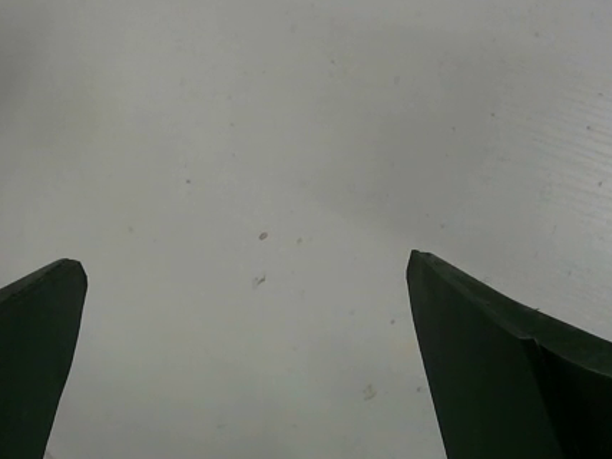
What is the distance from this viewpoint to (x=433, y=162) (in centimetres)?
31.1

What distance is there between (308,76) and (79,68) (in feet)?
0.68

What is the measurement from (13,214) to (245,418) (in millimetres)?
261

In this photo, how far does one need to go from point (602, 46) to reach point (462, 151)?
0.273 ft

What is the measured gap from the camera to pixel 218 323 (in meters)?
0.35

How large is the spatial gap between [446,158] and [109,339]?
251 mm

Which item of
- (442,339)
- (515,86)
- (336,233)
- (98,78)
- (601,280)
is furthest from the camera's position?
(98,78)

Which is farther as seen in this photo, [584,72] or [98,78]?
[98,78]

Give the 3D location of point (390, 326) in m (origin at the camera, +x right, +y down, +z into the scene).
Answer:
(0.044, 0.051, 0.308)

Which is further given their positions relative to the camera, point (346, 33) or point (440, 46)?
point (346, 33)

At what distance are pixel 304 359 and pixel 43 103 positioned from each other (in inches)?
12.07

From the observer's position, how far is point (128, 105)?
16.16 inches

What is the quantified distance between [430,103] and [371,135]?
0.04m

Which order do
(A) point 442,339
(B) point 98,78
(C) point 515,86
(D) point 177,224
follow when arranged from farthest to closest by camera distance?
1. (B) point 98,78
2. (D) point 177,224
3. (C) point 515,86
4. (A) point 442,339

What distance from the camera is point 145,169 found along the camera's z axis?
0.39 m

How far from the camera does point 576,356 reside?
0.08 meters

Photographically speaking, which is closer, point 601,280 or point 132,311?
point 601,280

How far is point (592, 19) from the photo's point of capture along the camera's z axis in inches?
11.33

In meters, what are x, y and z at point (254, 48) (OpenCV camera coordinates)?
(-0.035, -0.121, 0.371)

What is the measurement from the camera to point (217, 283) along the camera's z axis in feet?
1.17

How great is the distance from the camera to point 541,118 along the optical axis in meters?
0.29

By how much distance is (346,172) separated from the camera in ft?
1.09

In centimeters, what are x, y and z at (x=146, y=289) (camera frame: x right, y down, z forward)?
(-10.7, 4.0, 37.8)
